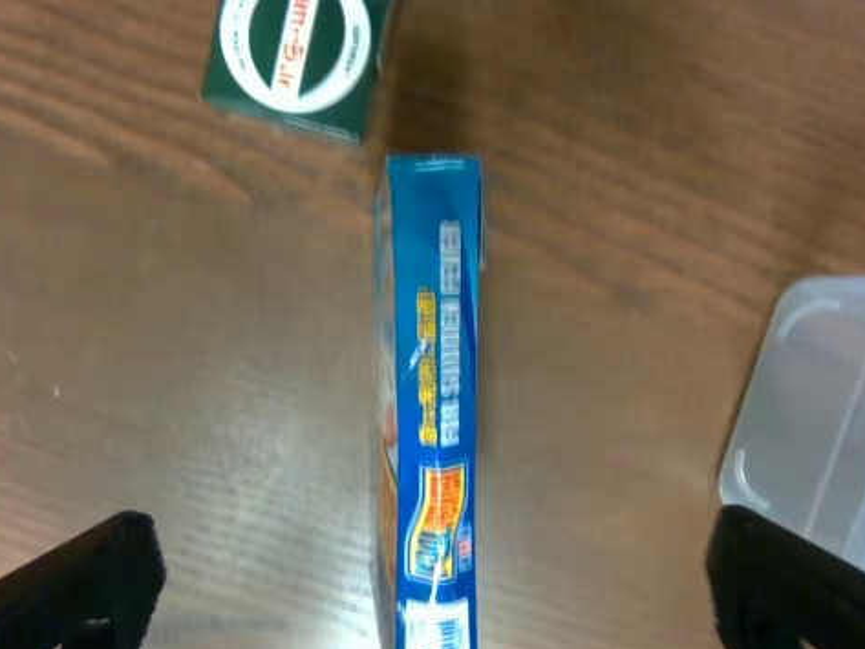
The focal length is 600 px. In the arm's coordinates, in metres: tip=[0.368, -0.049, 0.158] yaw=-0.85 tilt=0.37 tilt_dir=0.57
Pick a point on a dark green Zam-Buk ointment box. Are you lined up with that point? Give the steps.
Dark green Zam-Buk ointment box: at (295, 46)
Going straight down, the gripper lands at: (402, 436)
Gap right in the picture ≈ -0.039 m
Gap up in the picture ≈ 0.127 m
Picture right, in the arm's axes = (cos(yaw), sin(yaw)) = (cos(-0.85), sin(-0.85)) = (0.660, -0.751)
Picture up, in the arm's axes = (-sin(yaw), cos(yaw)) = (0.751, 0.660)
Move = gap right * picture right + gap up * picture up = -0.039 * (0.660, -0.751) + 0.127 * (0.751, 0.660) = (0.070, 0.113) m
Goal = tip + move = (0.368, -0.049) + (0.070, 0.113) = (0.438, 0.064) m
Distance to move = sqrt(0.070^2 + 0.113^2) = 0.133 m
Lined up (within 0.02 m)? 0.133 >= 0.02, so no
